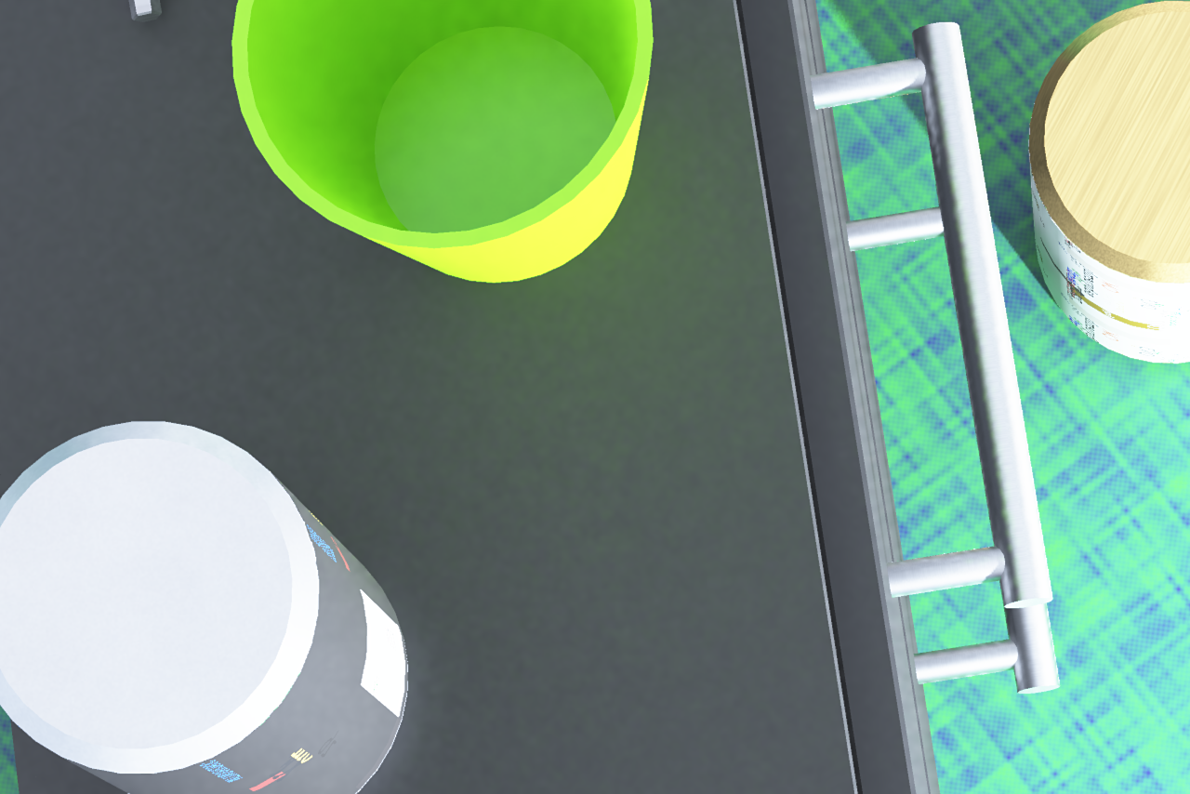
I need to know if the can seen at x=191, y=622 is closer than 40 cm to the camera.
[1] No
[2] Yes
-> 1
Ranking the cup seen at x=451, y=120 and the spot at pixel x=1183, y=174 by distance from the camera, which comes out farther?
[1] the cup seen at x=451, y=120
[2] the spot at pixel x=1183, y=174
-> 2
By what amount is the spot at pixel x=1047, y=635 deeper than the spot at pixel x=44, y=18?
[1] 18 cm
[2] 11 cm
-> 1
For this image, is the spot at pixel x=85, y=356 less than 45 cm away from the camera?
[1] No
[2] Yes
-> 1
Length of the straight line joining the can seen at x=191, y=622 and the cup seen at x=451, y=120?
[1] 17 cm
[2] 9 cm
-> 1
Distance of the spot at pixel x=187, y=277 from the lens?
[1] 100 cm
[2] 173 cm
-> 1
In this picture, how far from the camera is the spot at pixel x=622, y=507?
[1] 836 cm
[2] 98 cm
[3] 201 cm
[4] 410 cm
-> 2
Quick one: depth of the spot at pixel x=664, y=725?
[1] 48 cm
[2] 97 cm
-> 2
